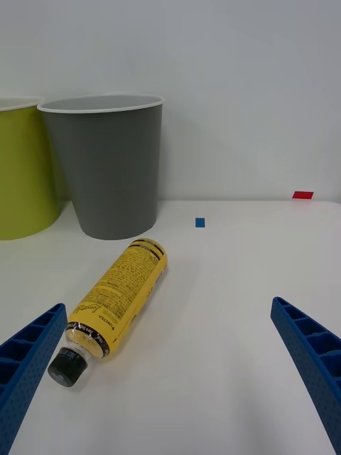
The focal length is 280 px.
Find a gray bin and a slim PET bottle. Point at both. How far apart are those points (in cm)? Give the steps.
Gray bin: pixel (109, 166), depth ≈ 43.4 cm
Slim PET bottle: pixel (120, 300), depth ≈ 31.3 cm
Offset across the image ≈ 18.2 cm
Depth offset = 43.4 - 31.3 = 12.1 cm
Straight-line distance = sqrt(offset across the image^2 + depth offset^2) = sqrt(18.2^2 + 12.1^2) = 21.9 cm
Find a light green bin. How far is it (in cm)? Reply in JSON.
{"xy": [21, 171], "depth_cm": 47.3}
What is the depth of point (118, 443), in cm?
24.2
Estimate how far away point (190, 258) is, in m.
0.47
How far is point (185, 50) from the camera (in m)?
0.51
